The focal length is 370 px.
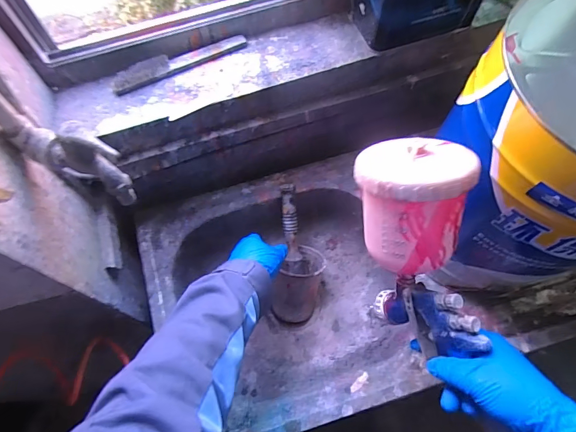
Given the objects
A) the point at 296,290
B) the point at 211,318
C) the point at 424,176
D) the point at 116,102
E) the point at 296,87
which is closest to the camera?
the point at 424,176

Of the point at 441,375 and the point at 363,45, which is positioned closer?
the point at 441,375

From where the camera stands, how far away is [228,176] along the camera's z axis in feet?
2.129

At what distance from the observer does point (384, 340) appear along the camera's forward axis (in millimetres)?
655

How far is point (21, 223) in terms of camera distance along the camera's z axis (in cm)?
33.5

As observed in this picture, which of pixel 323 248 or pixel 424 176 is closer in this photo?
pixel 424 176

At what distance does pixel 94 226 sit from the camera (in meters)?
0.512

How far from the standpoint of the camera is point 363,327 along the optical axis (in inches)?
26.76

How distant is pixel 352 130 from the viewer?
0.679 metres

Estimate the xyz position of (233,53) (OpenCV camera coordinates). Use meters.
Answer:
(-0.080, -0.237, 0.542)

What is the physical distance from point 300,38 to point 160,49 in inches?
8.04

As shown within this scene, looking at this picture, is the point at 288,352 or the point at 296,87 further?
the point at 288,352

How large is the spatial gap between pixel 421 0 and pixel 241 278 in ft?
1.381

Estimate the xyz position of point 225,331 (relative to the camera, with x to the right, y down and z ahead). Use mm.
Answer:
(-61, 113, 363)

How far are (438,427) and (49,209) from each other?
3.830ft

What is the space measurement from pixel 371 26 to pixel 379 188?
0.315 m

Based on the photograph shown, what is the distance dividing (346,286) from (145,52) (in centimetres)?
51.3

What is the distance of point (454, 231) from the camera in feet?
1.170

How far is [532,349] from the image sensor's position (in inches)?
21.66

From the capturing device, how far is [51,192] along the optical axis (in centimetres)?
41.5

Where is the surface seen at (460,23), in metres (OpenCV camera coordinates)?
(0.248, -0.278, 0.554)

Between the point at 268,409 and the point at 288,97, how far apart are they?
45.1cm

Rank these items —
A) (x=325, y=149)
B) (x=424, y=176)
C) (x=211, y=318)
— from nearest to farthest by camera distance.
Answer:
(x=424, y=176) < (x=211, y=318) < (x=325, y=149)
